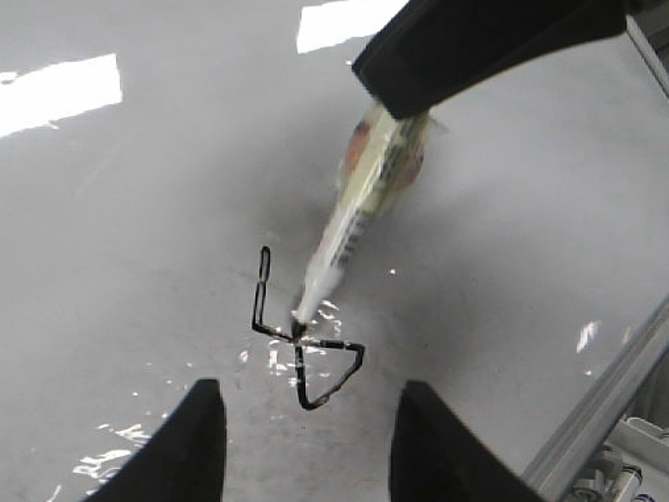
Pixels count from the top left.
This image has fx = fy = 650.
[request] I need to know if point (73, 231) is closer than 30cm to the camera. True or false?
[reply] True.
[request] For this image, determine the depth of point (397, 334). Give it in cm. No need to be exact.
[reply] 28cm.
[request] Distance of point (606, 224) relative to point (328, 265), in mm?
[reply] 251mm.
